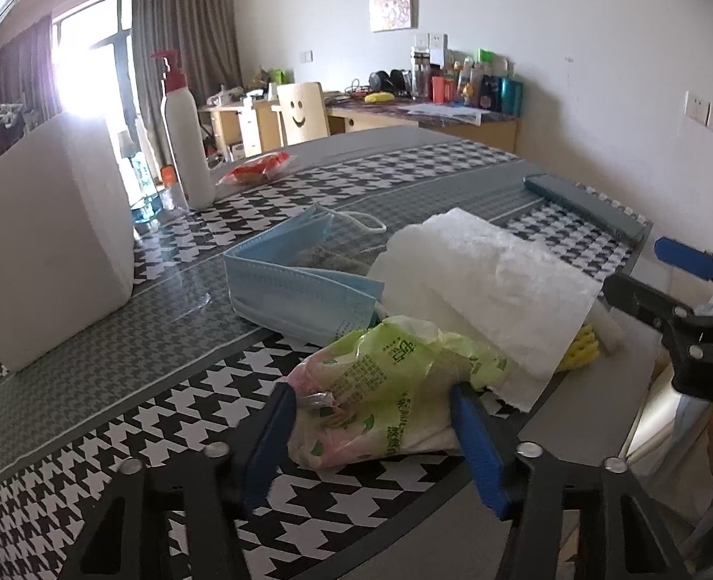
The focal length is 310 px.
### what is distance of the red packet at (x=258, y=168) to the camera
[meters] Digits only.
0.358

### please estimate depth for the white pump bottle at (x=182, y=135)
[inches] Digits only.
10.6

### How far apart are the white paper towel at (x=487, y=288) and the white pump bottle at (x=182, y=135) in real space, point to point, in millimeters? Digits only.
327

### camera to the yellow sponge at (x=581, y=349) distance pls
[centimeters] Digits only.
13.2

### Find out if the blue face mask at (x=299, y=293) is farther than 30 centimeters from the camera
No.

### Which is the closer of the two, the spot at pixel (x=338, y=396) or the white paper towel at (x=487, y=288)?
spot at pixel (x=338, y=396)

